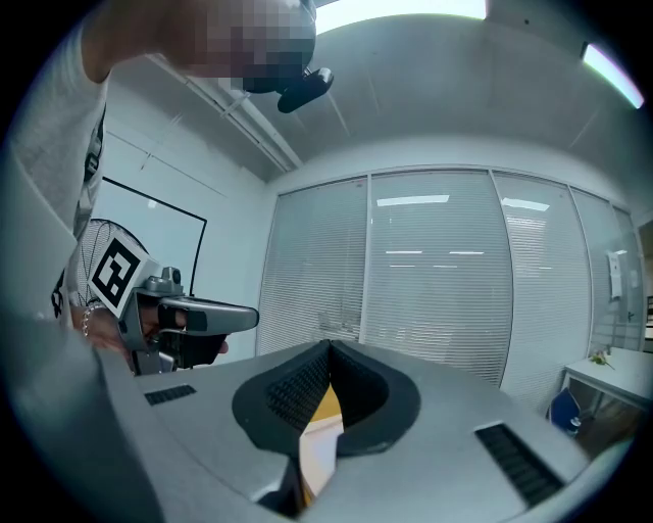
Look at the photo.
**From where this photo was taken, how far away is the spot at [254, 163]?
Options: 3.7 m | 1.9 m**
1.9 m

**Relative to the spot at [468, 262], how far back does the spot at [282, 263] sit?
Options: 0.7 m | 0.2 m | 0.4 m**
0.7 m

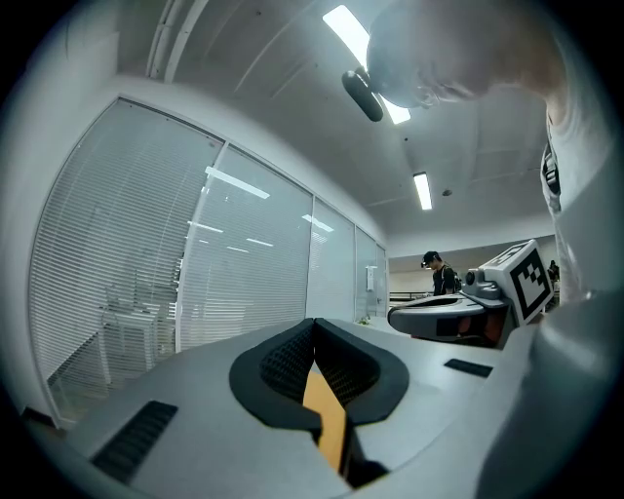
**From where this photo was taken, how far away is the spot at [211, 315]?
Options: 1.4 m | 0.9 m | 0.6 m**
0.9 m

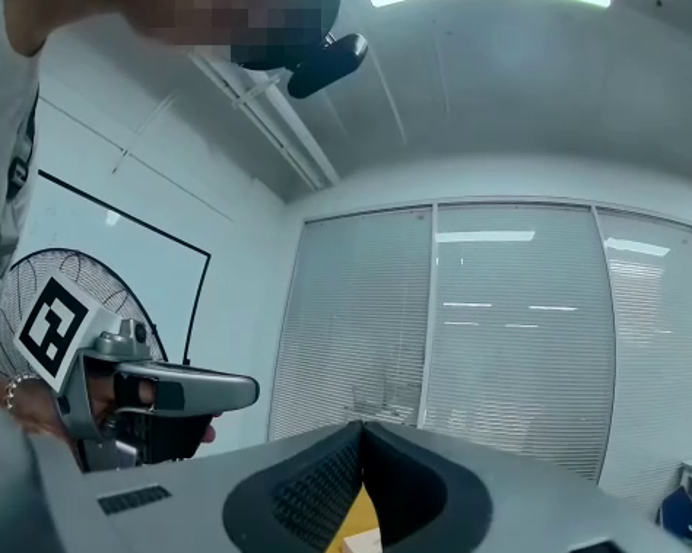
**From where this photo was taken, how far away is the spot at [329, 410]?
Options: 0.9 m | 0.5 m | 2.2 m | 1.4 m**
1.4 m

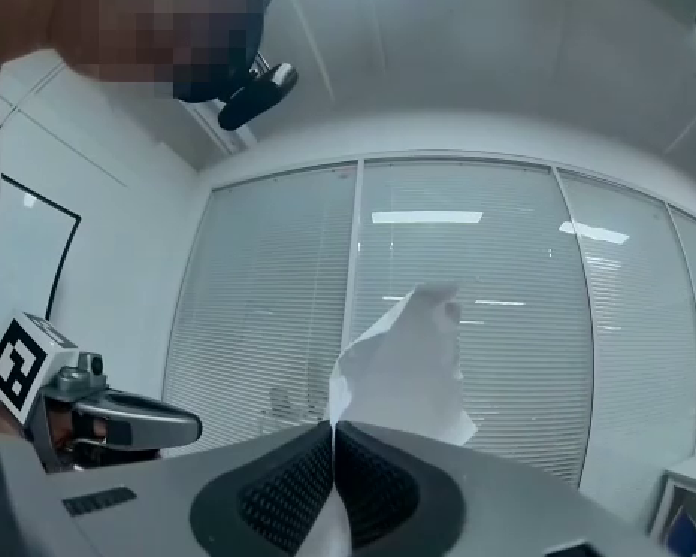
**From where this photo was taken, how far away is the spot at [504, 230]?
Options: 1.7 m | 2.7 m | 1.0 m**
1.0 m

